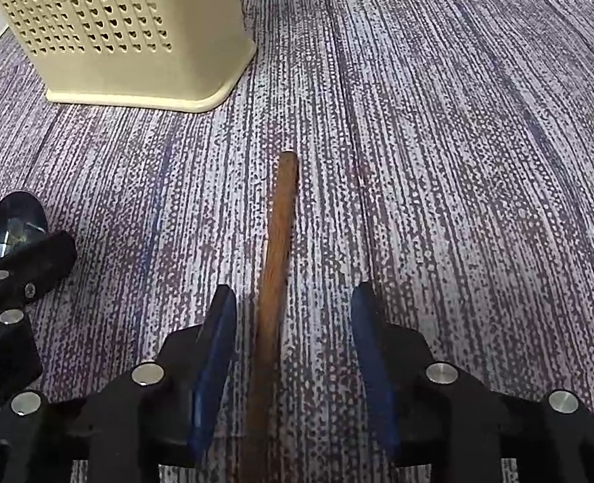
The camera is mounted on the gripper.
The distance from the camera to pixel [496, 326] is 12.1 cm.
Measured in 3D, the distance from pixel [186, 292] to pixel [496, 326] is 10.5 cm.
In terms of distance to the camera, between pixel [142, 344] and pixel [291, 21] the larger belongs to pixel [291, 21].
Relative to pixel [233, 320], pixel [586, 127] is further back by 4.2 cm.
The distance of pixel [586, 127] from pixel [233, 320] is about 17.6 cm.
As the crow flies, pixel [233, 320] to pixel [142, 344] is 4.1 cm.
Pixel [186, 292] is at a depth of 14.2 cm.
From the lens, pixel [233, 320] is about 11.5 cm away.
